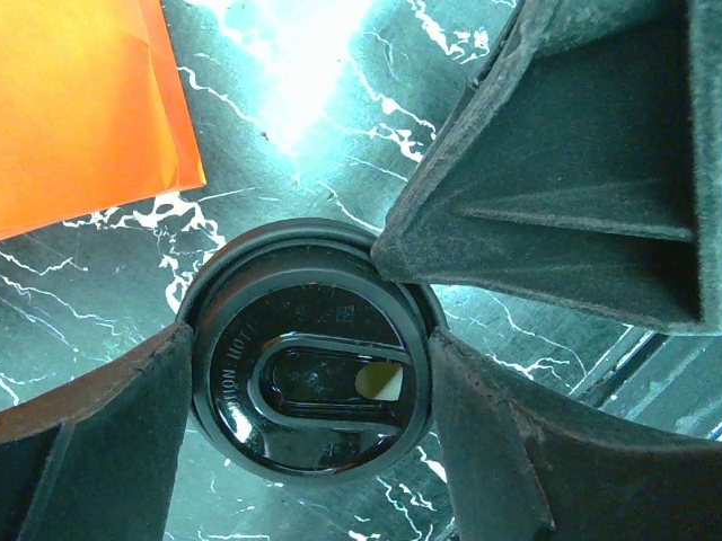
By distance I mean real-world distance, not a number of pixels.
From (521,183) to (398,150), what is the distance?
0.154m

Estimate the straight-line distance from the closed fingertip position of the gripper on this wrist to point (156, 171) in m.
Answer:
0.085

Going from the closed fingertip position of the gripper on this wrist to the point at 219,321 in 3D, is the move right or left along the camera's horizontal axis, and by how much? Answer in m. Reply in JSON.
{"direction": "left", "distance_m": 0.023}

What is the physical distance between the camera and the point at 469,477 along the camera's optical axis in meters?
0.109

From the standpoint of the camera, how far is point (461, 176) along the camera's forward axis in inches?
4.19

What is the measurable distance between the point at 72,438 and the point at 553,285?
3.93 inches

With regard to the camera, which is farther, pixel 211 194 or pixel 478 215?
pixel 211 194

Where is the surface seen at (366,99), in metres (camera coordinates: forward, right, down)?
(0.244, 0.002, -0.085)

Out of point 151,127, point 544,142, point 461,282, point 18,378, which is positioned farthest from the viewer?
point 18,378

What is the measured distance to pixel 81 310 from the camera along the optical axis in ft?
0.841

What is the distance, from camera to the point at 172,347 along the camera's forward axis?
0.119 metres

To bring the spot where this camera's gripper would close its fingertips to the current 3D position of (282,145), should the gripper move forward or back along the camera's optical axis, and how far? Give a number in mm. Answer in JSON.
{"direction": "forward", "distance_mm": 97}

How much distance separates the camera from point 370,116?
246 millimetres

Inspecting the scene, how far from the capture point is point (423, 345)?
137 millimetres

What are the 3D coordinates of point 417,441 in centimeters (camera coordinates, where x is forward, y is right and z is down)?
(14.8, 1.7, 5.1)

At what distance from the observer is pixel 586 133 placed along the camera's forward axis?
3.59 inches

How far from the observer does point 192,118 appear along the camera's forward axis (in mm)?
240

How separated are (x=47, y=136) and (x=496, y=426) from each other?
0.390ft

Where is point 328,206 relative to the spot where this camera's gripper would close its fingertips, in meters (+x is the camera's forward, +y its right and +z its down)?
(0.105, -0.001, -0.052)

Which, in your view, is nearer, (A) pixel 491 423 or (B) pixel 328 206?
(A) pixel 491 423

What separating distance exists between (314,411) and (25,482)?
0.293 feet

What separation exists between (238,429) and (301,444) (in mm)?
19

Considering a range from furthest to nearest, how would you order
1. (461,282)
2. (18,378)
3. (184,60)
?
(18,378), (184,60), (461,282)

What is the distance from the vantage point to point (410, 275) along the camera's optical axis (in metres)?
0.131

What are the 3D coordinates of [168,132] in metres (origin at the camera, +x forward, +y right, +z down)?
(0.188, -0.077, -0.055)

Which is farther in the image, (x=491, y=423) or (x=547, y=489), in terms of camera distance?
(x=491, y=423)
